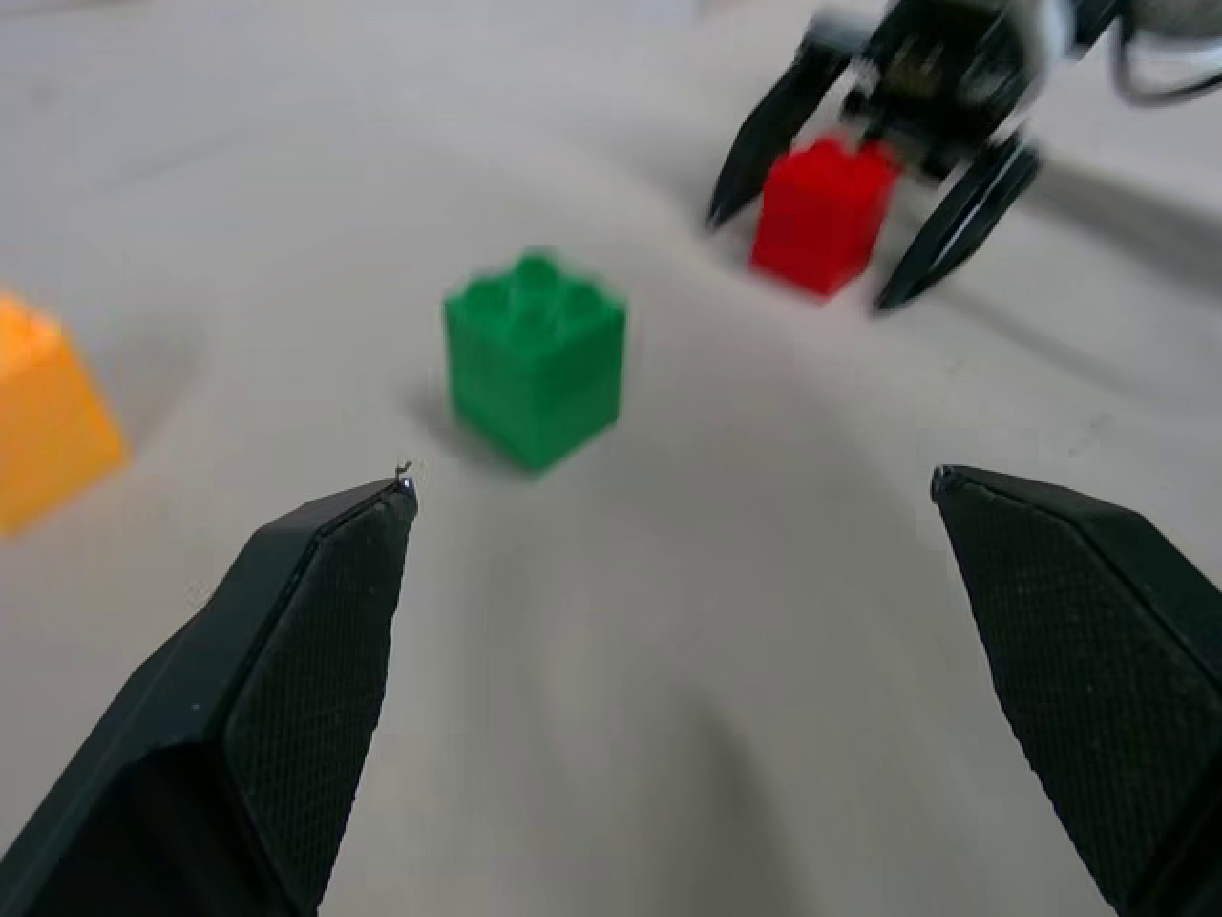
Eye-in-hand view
**Question:** gripper aperture needed for the red cube seen at 825,191?
A: 17.3 cm
B: 3.9 cm
C: 8.3 cm
D: 36.4 cm
**Answer:** B

**Question:** From this photo, how wide is the green cube seen at 537,329?
A: 4.1 cm
B: 7.6 cm
C: 25.9 cm
D: 14.0 cm
**Answer:** A

**Question:** Now find how far the yellow cube seen at 62,440 is from the green cube seen at 537,329.
A: 2.6 cm
B: 1.3 cm
C: 5.3 cm
D: 10.6 cm
**Answer:** D

